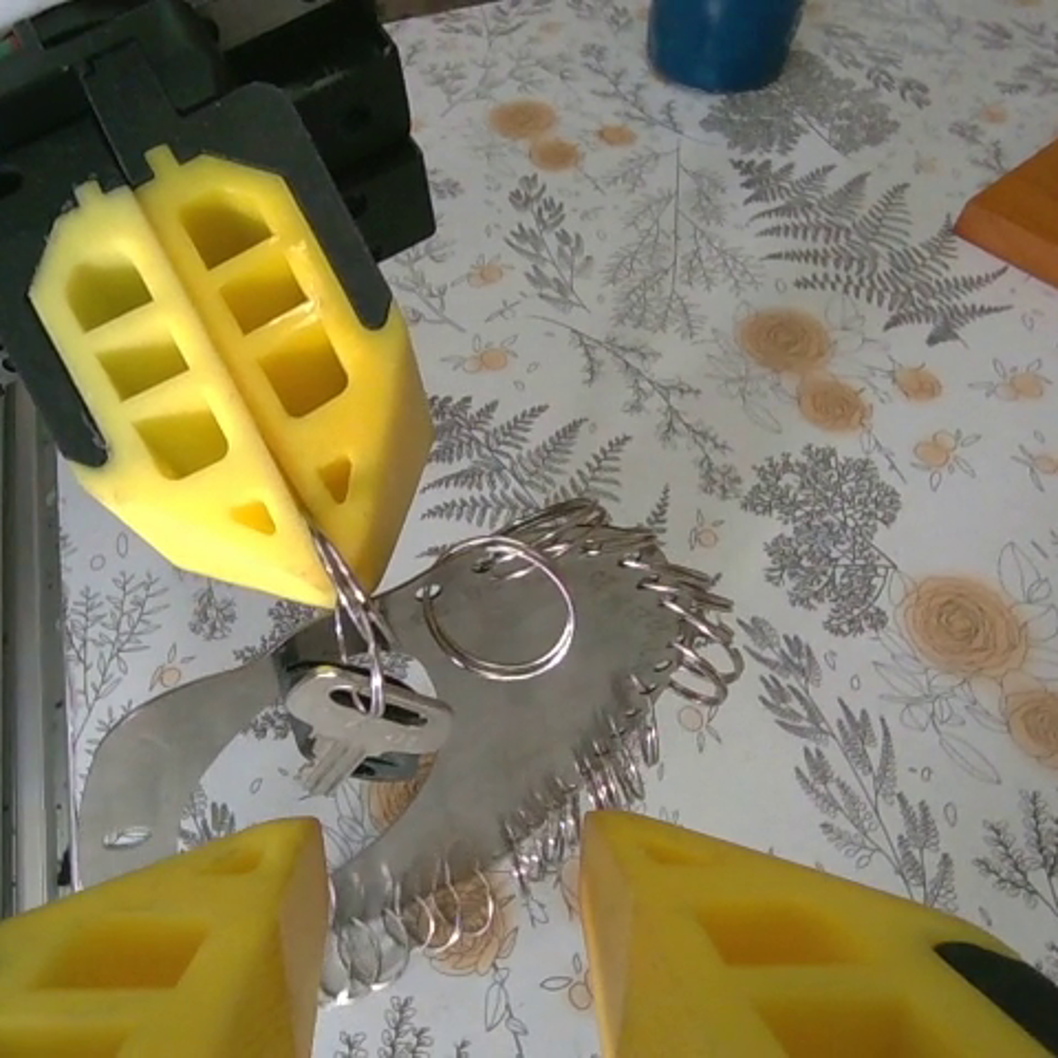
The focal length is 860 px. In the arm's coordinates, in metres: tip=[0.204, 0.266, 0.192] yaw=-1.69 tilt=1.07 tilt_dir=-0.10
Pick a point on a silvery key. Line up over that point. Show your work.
Silvery key: at (366, 719)
Where the gripper would land: (474, 1034)
Error right in the image ≈ -0.014 m
Error up in the image ≈ 0.030 m
Image right, in the arm's axes = (cos(yaw), sin(yaw)) = (cos(-1.69), sin(-1.69)) = (-0.119, -0.993)
Image up, in the arm's axes = (-sin(yaw), cos(yaw)) = (0.993, -0.119)
Move = error right × image right + error up × image up = -0.014 × (-0.119, -0.993) + 0.030 × (0.993, -0.119) = (0.031, 0.010) m
Goal = tip + move = (0.204, 0.266) + (0.031, 0.010) = (0.235, 0.276) m
Distance to move = √(0.031² + 0.010²) = 0.033 m
Lined up already (within 0.02 m)? 0.033 ≥ 0.02, so no
